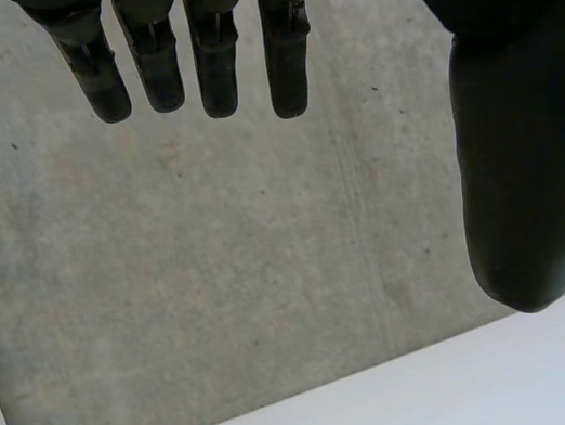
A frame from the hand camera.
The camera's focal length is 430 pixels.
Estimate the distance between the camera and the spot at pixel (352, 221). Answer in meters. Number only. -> 0.663
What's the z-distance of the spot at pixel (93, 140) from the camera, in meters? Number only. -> 0.594
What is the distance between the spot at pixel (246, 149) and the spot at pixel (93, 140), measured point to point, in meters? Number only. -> 0.210
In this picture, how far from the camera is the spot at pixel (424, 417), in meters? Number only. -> 0.513
